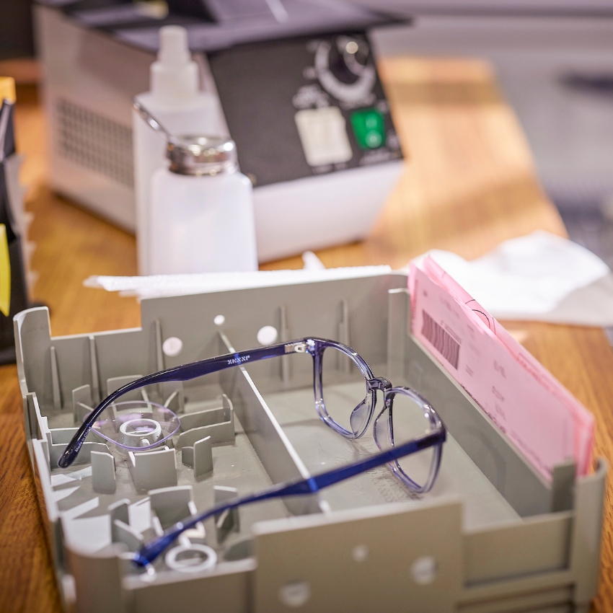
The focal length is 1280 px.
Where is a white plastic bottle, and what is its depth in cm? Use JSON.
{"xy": [173, 116], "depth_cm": 70.8}
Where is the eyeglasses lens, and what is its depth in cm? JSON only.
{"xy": [405, 432], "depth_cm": 58.4}
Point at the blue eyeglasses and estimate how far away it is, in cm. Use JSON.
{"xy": [334, 407], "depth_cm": 60.8}
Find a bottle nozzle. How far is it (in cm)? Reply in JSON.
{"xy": [174, 67], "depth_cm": 70.1}
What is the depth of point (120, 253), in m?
0.804
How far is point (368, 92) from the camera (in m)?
0.806
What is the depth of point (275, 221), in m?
0.761
